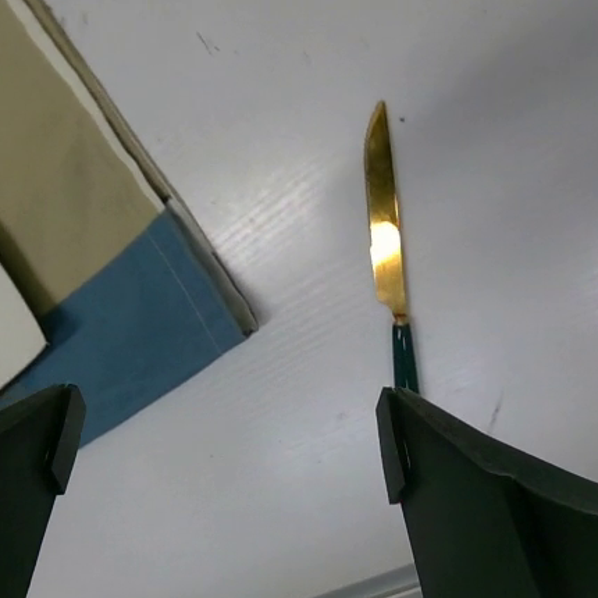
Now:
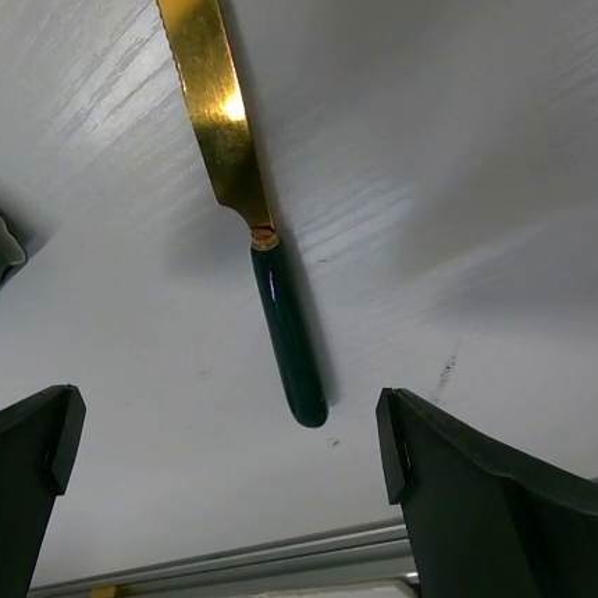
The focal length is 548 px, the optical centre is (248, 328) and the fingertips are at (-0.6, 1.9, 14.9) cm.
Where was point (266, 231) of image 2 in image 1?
[402, 316]
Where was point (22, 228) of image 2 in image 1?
[256, 310]
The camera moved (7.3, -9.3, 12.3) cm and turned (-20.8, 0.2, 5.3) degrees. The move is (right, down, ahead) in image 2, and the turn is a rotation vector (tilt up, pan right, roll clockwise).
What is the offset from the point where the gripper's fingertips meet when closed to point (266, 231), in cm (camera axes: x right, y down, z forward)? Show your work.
Same point in image 1: (402, 316)
Lens distortion: small
Without the rotation = (402, 316) rotated by (20.8, -0.2, -5.3) degrees = (401, 90)
Disparity in y = 90 - 231 = -141 px
Pixels from centre = 90 - 328 = -238 px
Depth = (focal length · move down - pixels from centre · move ahead) / disparity = (548 · (-9.3) - (-238) · 12.3) / (-141) = (-5096.4 - (-2927.4)) / (-141) = -2169 / (-141) = 15.4 cm
Right of the camera = (x - centre x) · depth / focal length = (266 - 248) · 15.4 / 548 = 0.5 cm
Down from the camera = (y - centre y) · depth / focal length = (231 - 328) · 15.4 / 548 = -2.7 cm
Offset = (right, down, depth) - fingertips = (0.5, -2.7, 15.4) - (-0.6, 1.9, 14.9) = (1.1, -4.6, 0.5) cm
Between the fingers? no
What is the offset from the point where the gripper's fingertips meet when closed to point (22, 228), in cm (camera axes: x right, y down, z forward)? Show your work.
Same point in image 1: (256, 310)
Lens distortion: small
Without the rotation = (256, 310) rotated by (20.8, -0.2, -5.3) degrees = (243, 99)
Disparity in x = 243 - 22 = 221 px
Pixels from centre = 243 - 248 = -5 px
Depth = (focal length · move right - pixels from centre · move ahead) / disparity = (548 · 7.3 - (-5) · 12.3) / 221 = (4000.4 - (-61.5)) / 221 = 4061.9 / 221 = 18.4 cm
Right of the camera = (x - centre x) · depth / focal length = (22 - 248) · 18.4 / 548 = -7.6 cm
Down from the camera = (y - centre y) · depth / focal length = (228 - 328) · 18.4 / 548 = -3.4 cm
Offset = (right, down, depth) - fingertips = (-7.6, -3.4, 18.4) - (-0.6, 1.9, 14.9) = (-7.0, -5.3, 3.5) cm
Between the fingers? no
